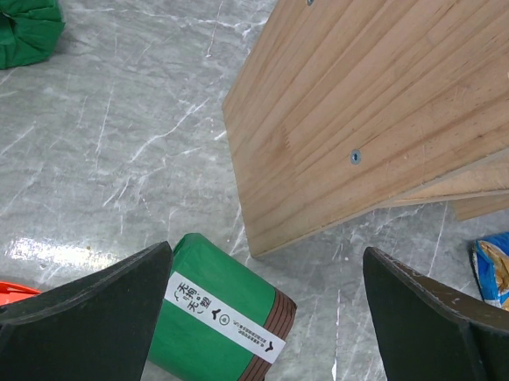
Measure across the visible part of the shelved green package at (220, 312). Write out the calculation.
True span ≈ 9.7 cm
Edge pixels: (182, 378), (246, 268)
Span in the image = √((246 − 182)² + (378 − 268)²) = 127 px
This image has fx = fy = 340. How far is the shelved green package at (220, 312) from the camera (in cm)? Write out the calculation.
Distance from the camera = focal length × true span ÷ span in the image = 340 × 9.7 ÷ 127 = 26.0 cm
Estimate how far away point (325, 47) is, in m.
0.246
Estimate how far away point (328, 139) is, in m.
0.253
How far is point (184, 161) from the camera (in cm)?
39.7
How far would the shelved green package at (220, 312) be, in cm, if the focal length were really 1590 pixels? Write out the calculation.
Distance from the camera = focal length × true span ÷ span in the image = 1590 × 9.7 ÷ 127 = 121.4 cm
